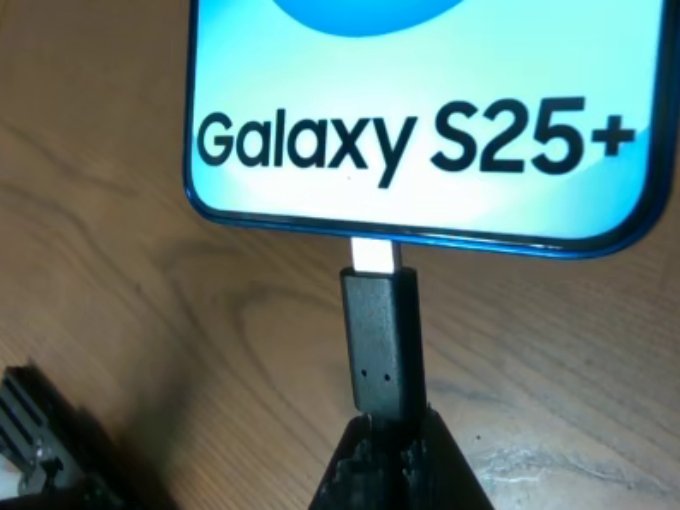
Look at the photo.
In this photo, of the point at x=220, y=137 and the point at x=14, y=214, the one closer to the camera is the point at x=220, y=137.
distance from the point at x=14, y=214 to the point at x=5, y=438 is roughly 24.3 centimetres
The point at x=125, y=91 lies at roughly 53.4 centimetres from the camera.
